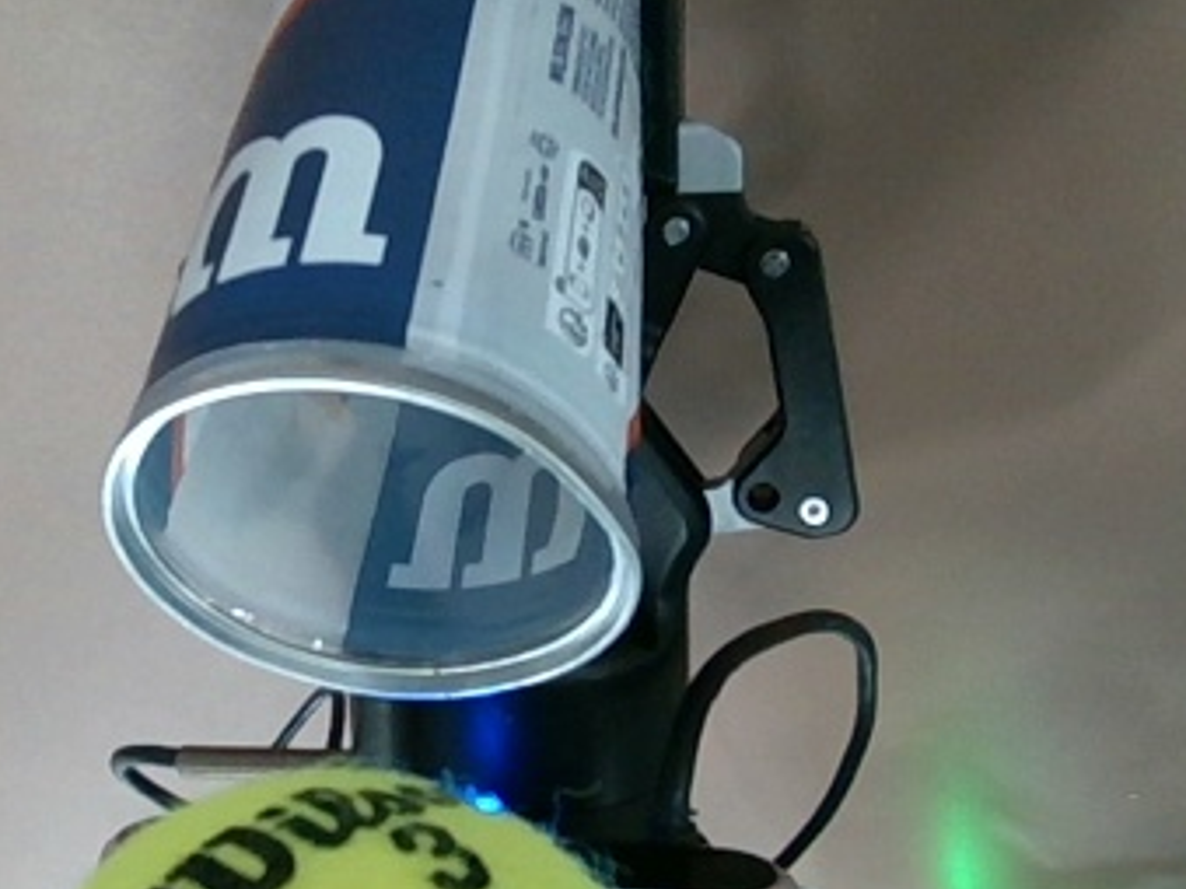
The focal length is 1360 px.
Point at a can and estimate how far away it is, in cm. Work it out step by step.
Position in the image: (369, 477)
Opposite edges: (214, 179), (640, 202)
Span in pixels = sqrt((640 - 214)^2 + (202 - 179)^2) = 427 px
Physical span: about 6.9 cm
Distance = focal length * physical span / span in pixels = 1360 * 6.9 / 427 = 22.0 cm
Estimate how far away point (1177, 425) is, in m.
0.466
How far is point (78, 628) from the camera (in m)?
0.676
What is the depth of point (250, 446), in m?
0.229
